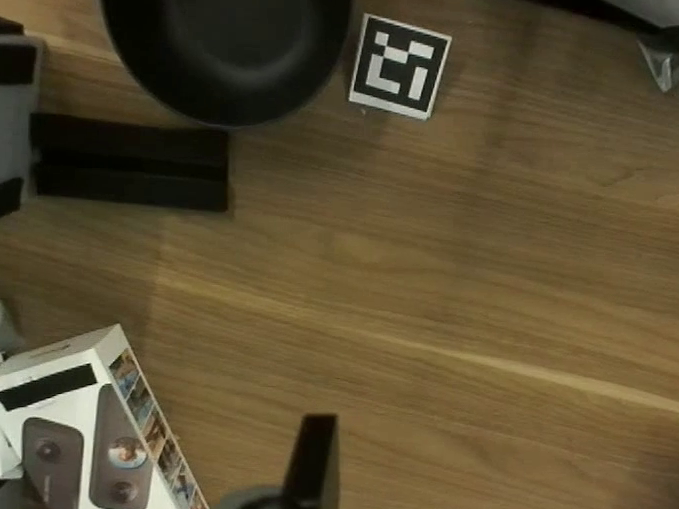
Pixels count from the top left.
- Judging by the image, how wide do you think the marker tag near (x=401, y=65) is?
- 6.7 cm.
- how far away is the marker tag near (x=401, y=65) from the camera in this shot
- 56.3 cm.
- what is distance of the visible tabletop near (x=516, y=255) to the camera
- 62.9 cm.
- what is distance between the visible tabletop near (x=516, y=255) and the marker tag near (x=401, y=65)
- 18.2 cm.
